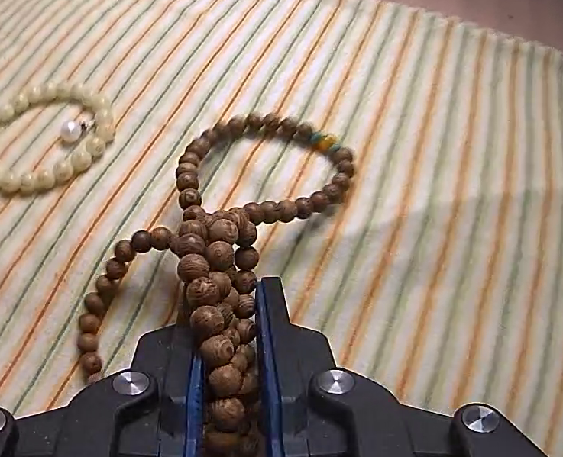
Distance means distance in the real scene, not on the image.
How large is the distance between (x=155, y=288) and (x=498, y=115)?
5.92 inches

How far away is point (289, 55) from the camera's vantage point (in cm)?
18.9

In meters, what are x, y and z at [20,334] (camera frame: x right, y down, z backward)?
(-0.080, 0.036, -0.129)

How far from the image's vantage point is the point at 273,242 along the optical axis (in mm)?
148

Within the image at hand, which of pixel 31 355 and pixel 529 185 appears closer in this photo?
pixel 31 355

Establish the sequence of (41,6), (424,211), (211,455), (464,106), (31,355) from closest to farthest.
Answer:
(211,455)
(31,355)
(424,211)
(464,106)
(41,6)

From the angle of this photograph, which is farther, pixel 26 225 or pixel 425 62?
pixel 425 62

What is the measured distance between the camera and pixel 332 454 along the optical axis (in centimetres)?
6.9

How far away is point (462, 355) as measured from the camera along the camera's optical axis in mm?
134

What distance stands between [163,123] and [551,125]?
16.5cm

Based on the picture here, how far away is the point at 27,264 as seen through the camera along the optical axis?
0.459 ft

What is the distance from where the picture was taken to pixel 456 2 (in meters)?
0.224

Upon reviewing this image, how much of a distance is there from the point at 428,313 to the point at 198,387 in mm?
84

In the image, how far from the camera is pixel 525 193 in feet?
0.529

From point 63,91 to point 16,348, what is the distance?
0.107 metres

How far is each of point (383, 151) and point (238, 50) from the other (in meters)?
0.076

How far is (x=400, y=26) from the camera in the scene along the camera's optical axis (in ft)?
0.667

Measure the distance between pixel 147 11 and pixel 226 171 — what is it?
0.337 feet

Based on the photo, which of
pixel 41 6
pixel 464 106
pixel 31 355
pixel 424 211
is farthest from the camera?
pixel 41 6

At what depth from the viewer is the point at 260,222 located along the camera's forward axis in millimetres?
138

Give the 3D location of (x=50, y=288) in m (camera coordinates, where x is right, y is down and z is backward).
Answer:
(-0.073, 0.021, -0.137)

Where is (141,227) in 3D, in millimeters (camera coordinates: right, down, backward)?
(-45, 0, -149)

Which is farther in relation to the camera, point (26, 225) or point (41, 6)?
point (41, 6)
